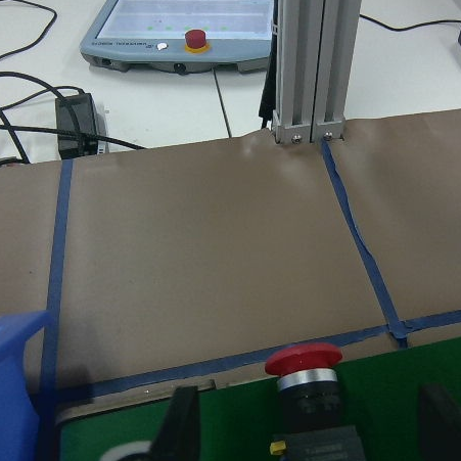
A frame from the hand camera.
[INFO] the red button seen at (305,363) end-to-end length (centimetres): 4
